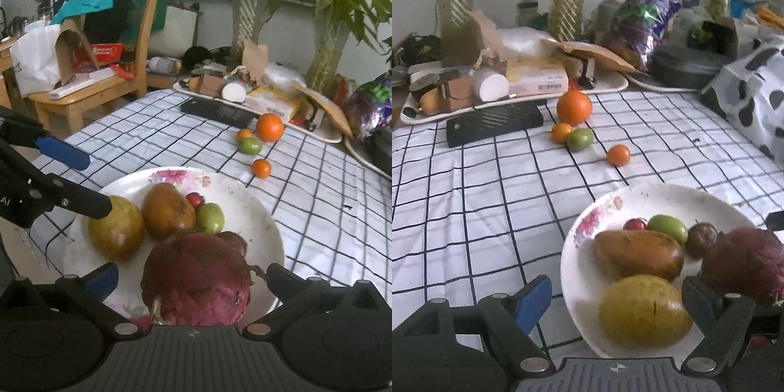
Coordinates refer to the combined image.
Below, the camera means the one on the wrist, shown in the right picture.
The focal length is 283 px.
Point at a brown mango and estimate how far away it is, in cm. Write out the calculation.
Location: (638, 253)
Edges: (594, 253), (684, 255)
Span in the image = sqrt((684 - 594)^2 + (255 - 253)^2) = 90 px
Actual span ≈ 7.4 cm
Distance = focal length * actual span / span in the image = 283 * 7.4 / 90 = 23.3 cm
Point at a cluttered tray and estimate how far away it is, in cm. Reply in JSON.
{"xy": [513, 88], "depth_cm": 42.2}
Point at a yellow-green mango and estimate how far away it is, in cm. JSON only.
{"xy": [643, 315], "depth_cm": 16.5}
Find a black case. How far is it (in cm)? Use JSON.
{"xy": [493, 125], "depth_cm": 36.3}
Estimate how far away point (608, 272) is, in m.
0.225
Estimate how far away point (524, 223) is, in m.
0.271
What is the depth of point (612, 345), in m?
0.180
